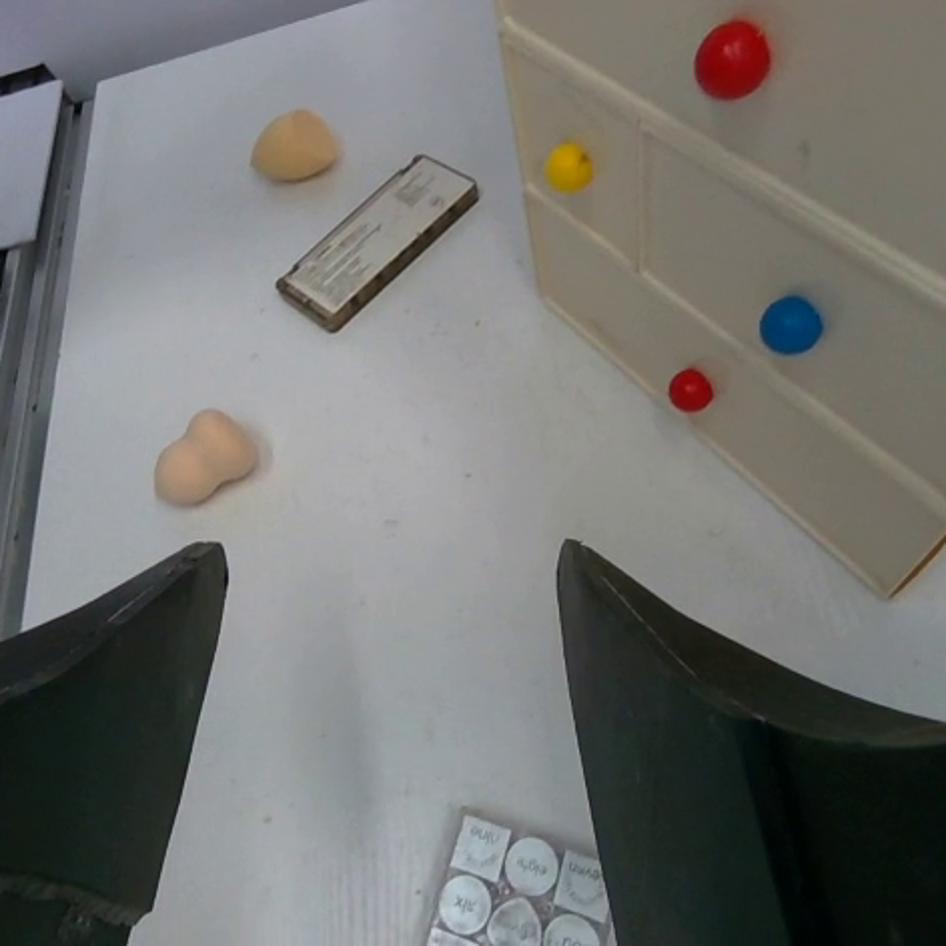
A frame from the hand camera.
Q: Which object has the larger distance to the gripper's fingertips, the yellow knob at pixel (568, 169) or the red knob at pixel (732, 63)?
A: the yellow knob
Q: In this photo, would you say the blue knob at pixel (790, 323) is down or up from the red knob at pixel (732, 63)?
A: down
Q: The blue knob at pixel (790, 323) is the destination. Which way should the yellow knob at pixel (568, 169) be pushed: left or right?
A: right
Q: Is advancing the gripper 7 cm enough to take its fingertips past the blue knob at pixel (790, 323)? Write 1 for yes and 0 for no.
A: 0
